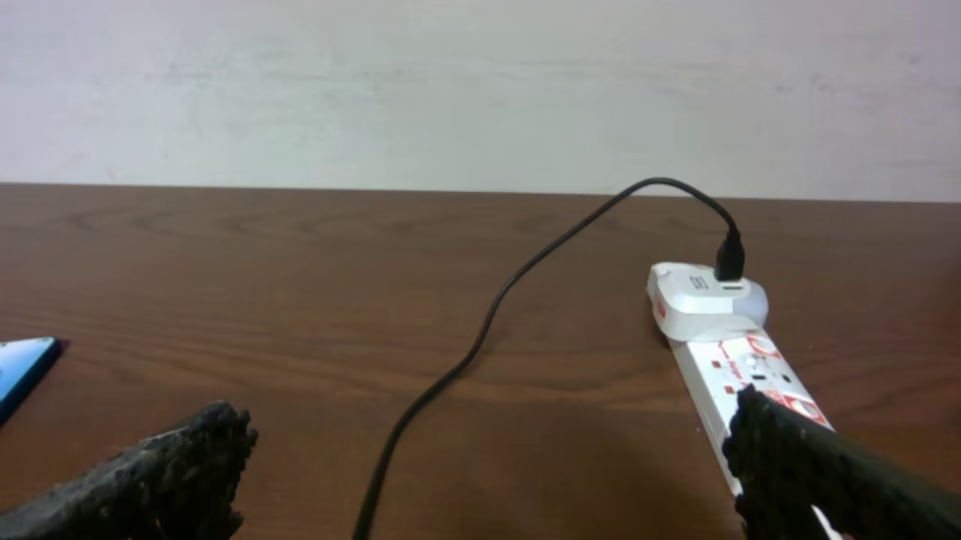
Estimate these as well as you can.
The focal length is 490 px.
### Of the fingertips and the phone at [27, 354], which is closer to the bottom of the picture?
the fingertips

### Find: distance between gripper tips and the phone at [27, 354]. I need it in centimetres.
42.0 centimetres

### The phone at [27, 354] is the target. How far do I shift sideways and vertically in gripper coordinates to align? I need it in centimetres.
left 33.1 centimetres, down 13.4 centimetres

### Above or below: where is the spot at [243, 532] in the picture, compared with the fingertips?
below

